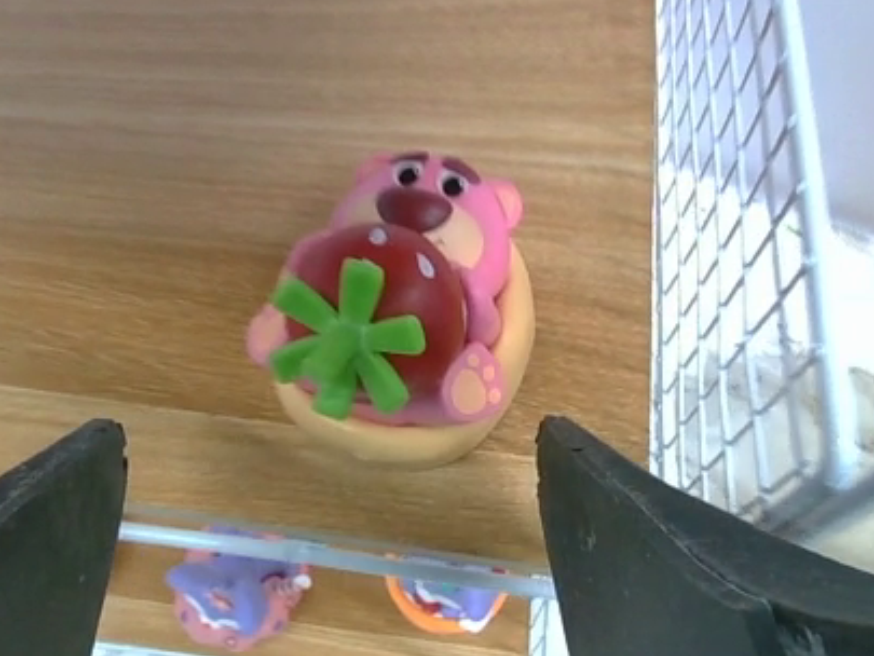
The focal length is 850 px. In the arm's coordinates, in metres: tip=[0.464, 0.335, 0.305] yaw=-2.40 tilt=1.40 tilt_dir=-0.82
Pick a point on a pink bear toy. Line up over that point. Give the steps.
Pink bear toy: at (434, 195)
Spot straight below the gripper: (327, 440)
Gap right in the image ≈ 0.021 m
Gap up in the image ≈ 0.043 m
Image right, in the arm's axes = (cos(yaw), sin(yaw)) = (cos(-2.40), sin(-2.40)) = (-0.737, -0.675)
Image up, in the arm's axes = (-sin(yaw), cos(yaw)) = (0.675, -0.737)
Move = gap right × image right + gap up × image up = 0.021 × (-0.737, -0.675) + 0.043 × (0.675, -0.737) = (0.014, -0.046) m
New position = tip + move = (0.464, 0.335) + (0.014, -0.046) = (0.478, 0.289) m
Length of the move = √(0.014² + (-0.046)²) = 0.048 m
Lined up before moving (within 0.02 m)? 0.048 ≥ 0.02, so no
